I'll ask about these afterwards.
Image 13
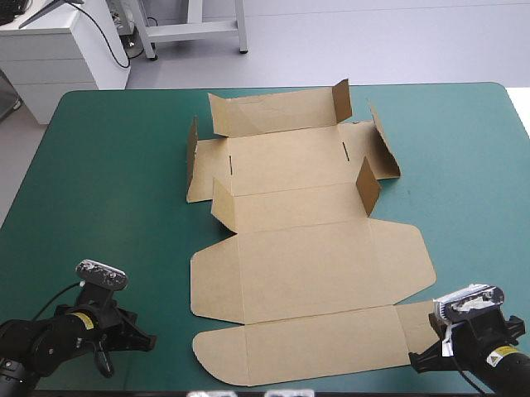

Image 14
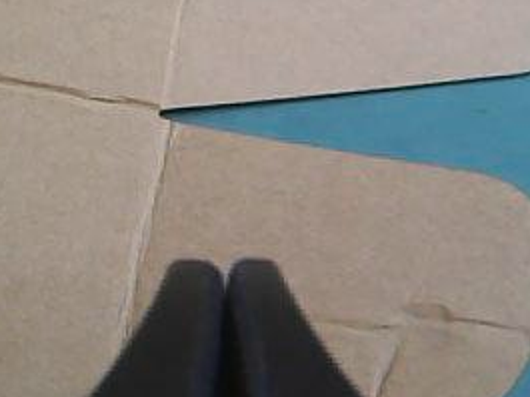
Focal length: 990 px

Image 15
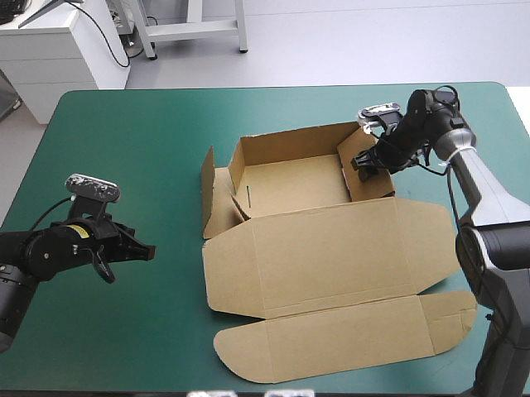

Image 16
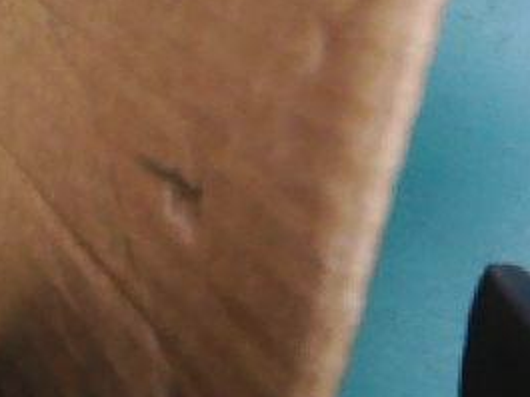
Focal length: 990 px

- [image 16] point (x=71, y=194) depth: 0.117 m
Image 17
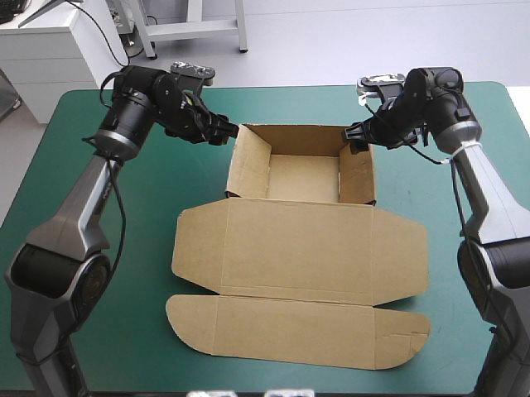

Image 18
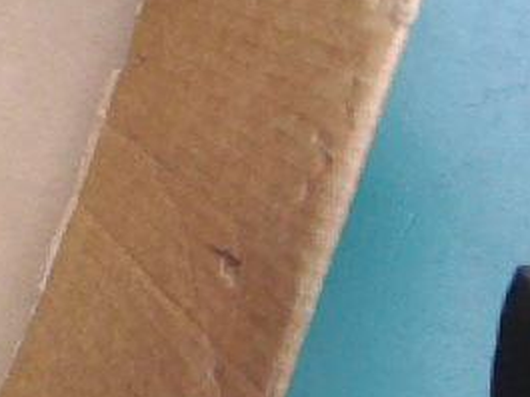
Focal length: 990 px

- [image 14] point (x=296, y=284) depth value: 0.227 m
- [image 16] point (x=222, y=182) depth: 0.090 m
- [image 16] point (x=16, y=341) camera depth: 0.128 m
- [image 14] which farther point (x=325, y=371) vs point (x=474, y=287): point (x=474, y=287)
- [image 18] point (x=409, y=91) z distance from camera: 0.258 m
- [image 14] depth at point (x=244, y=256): 0.228 m
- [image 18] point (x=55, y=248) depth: 0.264 m
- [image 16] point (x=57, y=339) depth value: 0.118 m
